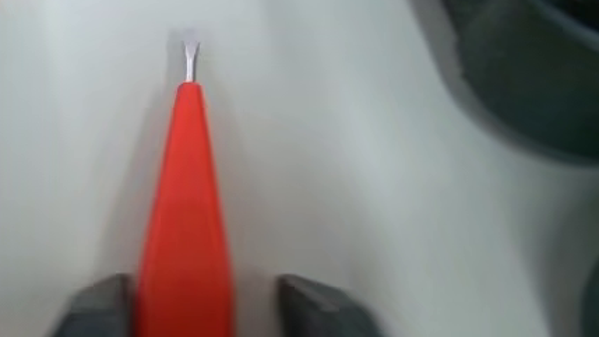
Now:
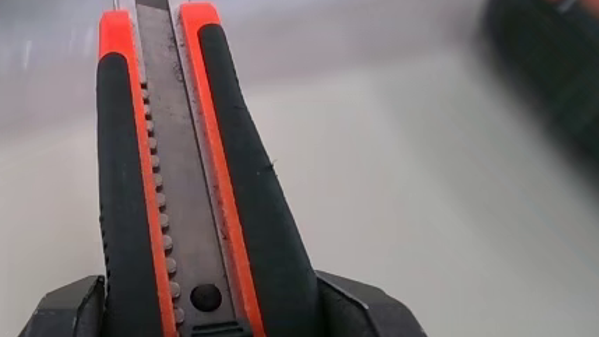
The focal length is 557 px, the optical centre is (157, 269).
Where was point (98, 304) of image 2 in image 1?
on the gripper
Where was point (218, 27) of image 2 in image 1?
moved
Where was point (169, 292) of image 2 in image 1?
moved
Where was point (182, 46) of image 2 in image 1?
moved
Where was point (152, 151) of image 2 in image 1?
moved
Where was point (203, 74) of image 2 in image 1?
moved
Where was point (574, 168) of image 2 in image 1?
[412, 2]
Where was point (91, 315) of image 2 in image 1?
on the gripper
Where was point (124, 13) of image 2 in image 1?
moved
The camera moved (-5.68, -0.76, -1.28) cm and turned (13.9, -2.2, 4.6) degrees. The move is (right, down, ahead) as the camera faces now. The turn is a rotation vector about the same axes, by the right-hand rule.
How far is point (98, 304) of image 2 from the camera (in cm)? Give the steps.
Same point in image 1: it moves with the camera, so can't triangulate
Depth by eye ~ 8.8 cm
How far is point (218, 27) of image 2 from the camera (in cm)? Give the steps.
Same point in image 1: it moved, so can't triangulate
Depth by eye ~ 12.2 cm
